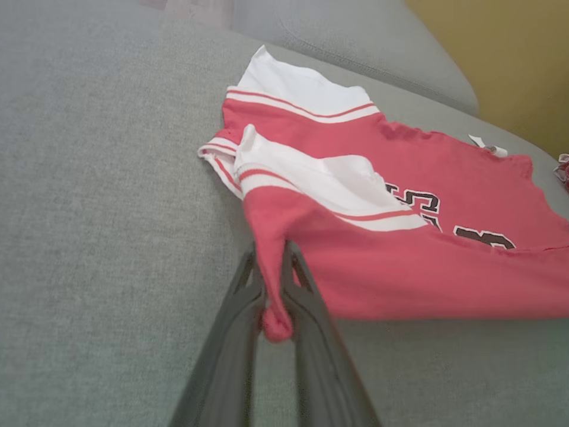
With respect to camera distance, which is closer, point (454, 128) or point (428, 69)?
point (454, 128)

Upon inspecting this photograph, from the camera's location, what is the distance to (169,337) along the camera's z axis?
0.142 m

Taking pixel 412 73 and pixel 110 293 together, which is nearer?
pixel 110 293

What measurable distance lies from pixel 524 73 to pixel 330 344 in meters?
0.893

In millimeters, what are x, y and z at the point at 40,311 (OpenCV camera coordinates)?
(-116, 47, 128)

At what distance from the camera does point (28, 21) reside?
235mm

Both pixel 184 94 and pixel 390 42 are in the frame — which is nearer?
pixel 184 94

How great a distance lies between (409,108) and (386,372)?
341mm

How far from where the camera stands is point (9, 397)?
0.110 metres

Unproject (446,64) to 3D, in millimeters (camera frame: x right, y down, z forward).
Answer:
(392, -363, 722)

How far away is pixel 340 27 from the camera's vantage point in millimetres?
590

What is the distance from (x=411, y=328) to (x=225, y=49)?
0.323 meters

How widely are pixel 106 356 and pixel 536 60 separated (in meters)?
0.937

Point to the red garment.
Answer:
(426, 261)

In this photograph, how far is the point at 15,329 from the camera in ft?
0.396

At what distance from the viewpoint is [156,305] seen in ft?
0.483

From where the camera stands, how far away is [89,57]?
230 mm

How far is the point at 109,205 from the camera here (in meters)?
0.165
